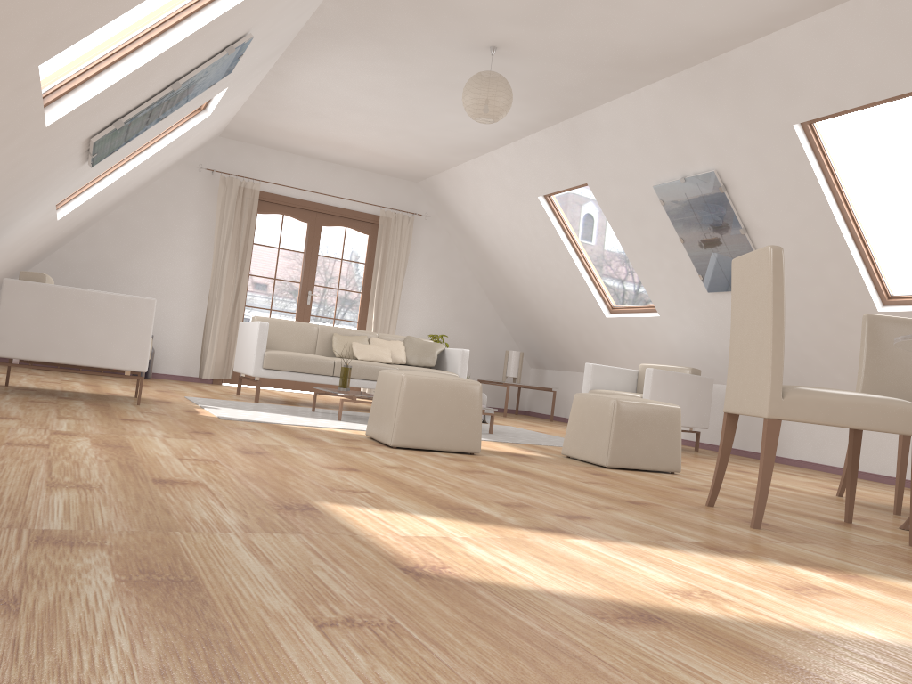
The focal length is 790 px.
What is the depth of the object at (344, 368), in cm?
566.0
